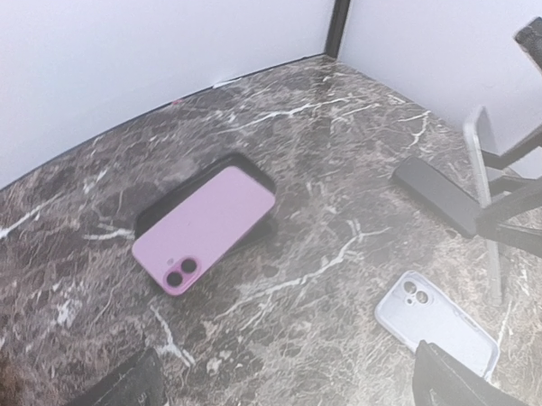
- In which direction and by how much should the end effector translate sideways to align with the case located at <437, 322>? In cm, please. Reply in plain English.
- The side-to-side move that centers the gripper on the case located at <437, 322> is 16.3 cm to the right.
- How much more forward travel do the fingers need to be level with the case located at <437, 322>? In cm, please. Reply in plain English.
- The gripper's remaining advance to be level with the case located at <437, 322> is 14.7 cm.
